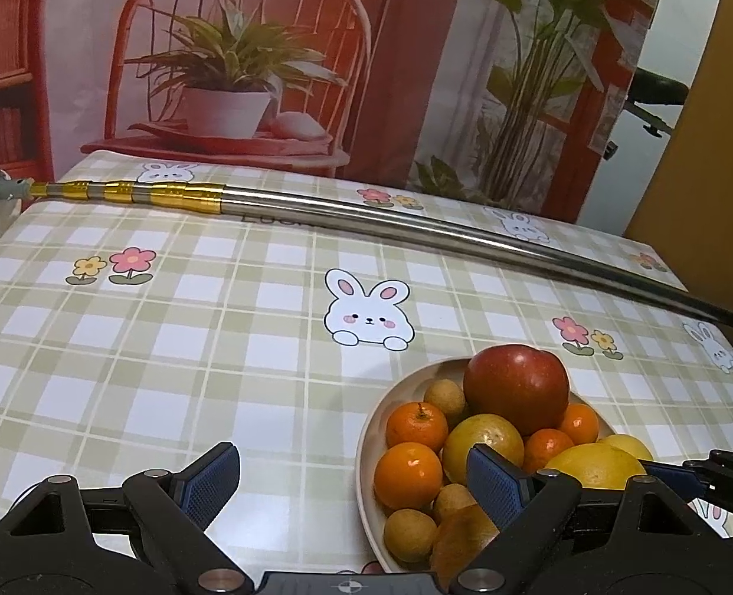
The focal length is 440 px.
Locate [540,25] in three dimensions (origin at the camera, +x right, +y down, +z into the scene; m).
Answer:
(0.301, -0.479, 0.615)

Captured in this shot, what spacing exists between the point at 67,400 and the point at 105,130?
1.959ft

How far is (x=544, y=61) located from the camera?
658mm

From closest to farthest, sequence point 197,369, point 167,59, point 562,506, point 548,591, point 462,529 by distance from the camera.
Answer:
point 548,591 < point 562,506 < point 462,529 < point 197,369 < point 167,59

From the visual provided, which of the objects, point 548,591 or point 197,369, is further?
point 197,369

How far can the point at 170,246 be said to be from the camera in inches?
14.47

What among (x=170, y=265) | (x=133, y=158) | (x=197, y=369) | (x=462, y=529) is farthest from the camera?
(x=133, y=158)

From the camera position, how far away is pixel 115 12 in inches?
19.64

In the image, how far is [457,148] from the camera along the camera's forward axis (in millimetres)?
760

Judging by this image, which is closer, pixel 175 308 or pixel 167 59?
pixel 175 308

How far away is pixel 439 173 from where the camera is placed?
0.79 metres

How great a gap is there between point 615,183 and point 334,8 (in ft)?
2.82

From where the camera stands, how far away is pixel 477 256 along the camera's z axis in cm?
46.6

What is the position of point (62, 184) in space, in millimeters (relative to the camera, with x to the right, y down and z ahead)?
(-336, -137, 397)

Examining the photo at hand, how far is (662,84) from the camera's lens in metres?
0.78

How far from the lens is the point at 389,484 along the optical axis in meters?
0.20

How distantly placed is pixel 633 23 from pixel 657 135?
1.219 ft

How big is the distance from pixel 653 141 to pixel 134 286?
115.1cm

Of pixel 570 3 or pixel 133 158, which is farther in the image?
pixel 570 3

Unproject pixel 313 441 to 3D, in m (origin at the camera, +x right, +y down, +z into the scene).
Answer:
(-0.031, 0.084, 0.246)

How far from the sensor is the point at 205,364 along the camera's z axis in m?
0.27

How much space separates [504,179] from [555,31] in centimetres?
31.3

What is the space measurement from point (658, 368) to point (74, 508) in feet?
1.60
